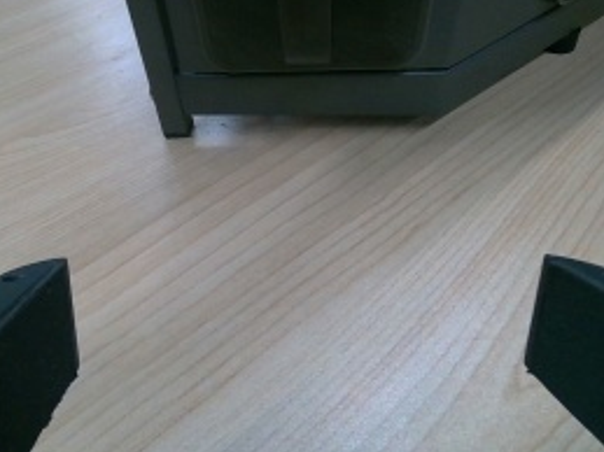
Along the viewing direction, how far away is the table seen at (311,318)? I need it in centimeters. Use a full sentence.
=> In camera coordinates, the table seen at (311,318) has a depth of 12.0 centimeters.
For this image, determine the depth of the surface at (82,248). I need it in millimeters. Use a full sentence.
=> Relative to the camera, the surface at (82,248) sits at a depth of 141 millimeters.
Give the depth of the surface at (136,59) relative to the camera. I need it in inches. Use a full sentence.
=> The surface at (136,59) appears at a camera distance of 9.2 inches.
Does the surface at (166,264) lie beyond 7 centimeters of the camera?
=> yep
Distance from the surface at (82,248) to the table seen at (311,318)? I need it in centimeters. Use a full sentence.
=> The table seen at (311,318) and the surface at (82,248) sit about 7.0 centimeters from each other.
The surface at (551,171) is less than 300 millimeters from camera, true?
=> yep
